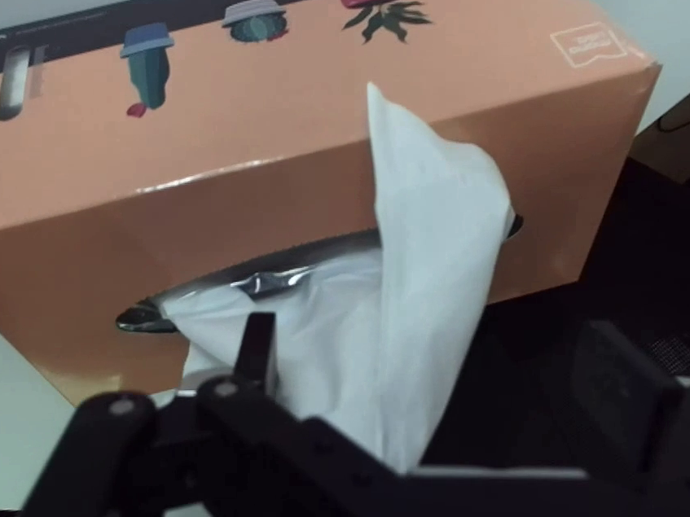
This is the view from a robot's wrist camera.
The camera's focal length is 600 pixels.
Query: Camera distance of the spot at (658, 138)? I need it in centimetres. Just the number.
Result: 162.4
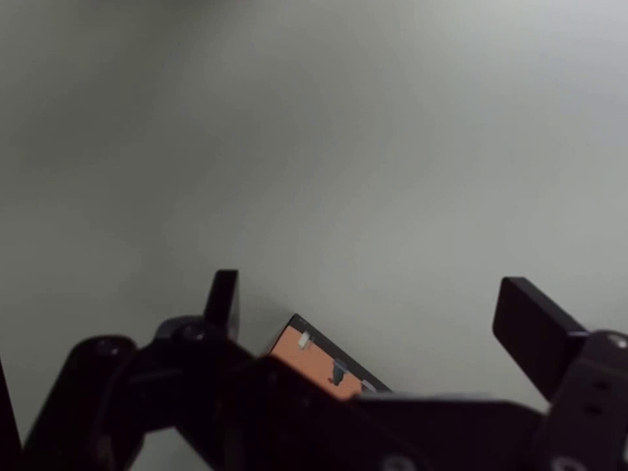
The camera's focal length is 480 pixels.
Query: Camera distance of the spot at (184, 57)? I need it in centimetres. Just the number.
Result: 54.9
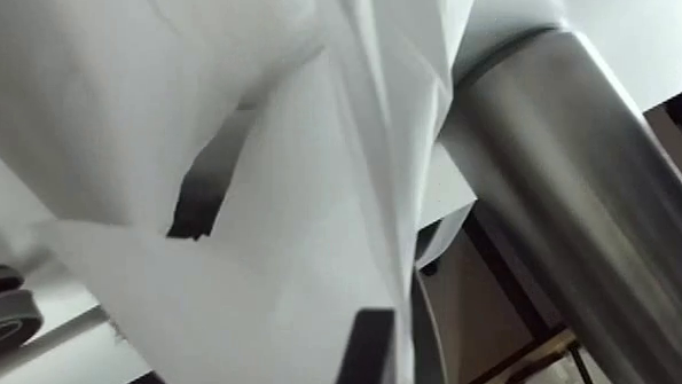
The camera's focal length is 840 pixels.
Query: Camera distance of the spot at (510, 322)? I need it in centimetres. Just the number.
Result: 295.5
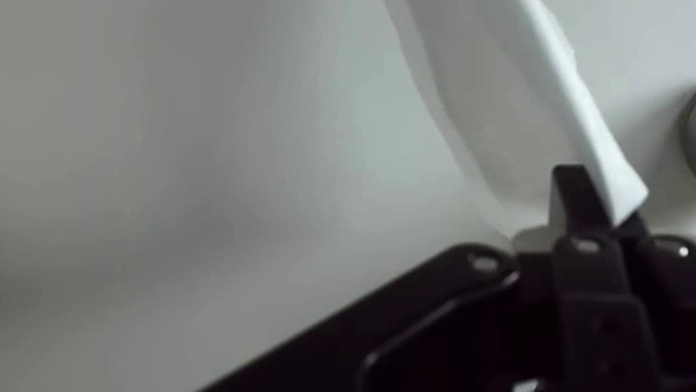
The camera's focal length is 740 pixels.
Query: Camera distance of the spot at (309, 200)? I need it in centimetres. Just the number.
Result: 48.6
